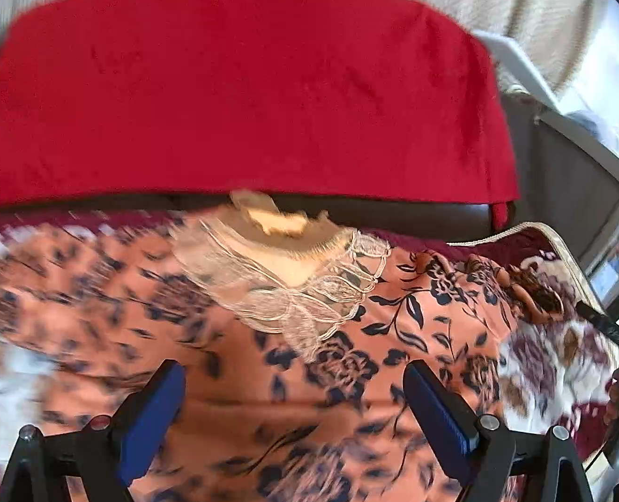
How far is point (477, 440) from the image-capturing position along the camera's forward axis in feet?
0.193

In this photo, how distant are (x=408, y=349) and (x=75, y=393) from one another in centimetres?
29.1

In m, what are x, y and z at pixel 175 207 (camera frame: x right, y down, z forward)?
(-0.192, -0.067, 0.382)

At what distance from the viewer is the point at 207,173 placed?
0.383 m

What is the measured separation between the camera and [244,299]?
24.9cm

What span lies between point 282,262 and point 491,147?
1.627 ft

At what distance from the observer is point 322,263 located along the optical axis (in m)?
0.294

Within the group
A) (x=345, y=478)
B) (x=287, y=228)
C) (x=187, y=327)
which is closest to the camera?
(x=345, y=478)

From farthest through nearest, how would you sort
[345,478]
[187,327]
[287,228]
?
[287,228] > [187,327] > [345,478]

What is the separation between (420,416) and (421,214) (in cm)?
43.4

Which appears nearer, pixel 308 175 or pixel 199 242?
pixel 199 242

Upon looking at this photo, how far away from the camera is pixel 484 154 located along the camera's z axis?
0.473 metres

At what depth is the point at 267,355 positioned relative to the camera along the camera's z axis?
21.0 centimetres

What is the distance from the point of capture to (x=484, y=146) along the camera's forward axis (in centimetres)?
46.8

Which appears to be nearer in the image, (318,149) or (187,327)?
(187,327)

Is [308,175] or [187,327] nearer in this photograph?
[187,327]

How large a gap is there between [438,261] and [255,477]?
0.287 meters

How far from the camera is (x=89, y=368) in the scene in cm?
16.8

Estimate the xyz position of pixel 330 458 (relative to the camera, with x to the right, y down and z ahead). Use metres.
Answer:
(0.017, 0.140, 0.157)

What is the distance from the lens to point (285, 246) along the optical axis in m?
0.301

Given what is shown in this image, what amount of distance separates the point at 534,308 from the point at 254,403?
44.8 cm

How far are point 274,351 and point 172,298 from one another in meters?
0.109

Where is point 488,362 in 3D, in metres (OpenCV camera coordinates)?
(0.196, 0.114, 0.248)
